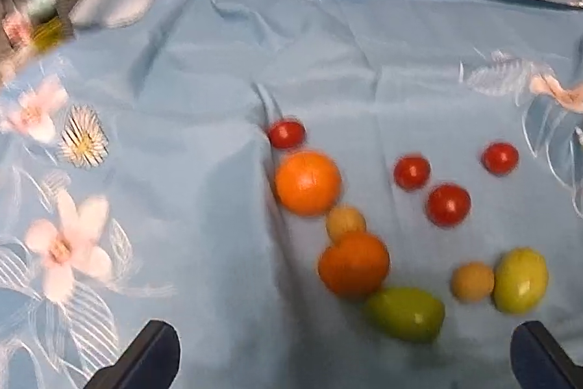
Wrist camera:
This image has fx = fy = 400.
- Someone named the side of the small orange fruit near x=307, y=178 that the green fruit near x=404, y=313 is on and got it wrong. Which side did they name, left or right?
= left
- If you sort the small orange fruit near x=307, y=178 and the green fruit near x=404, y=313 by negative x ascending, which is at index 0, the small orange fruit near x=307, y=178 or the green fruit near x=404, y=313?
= the green fruit
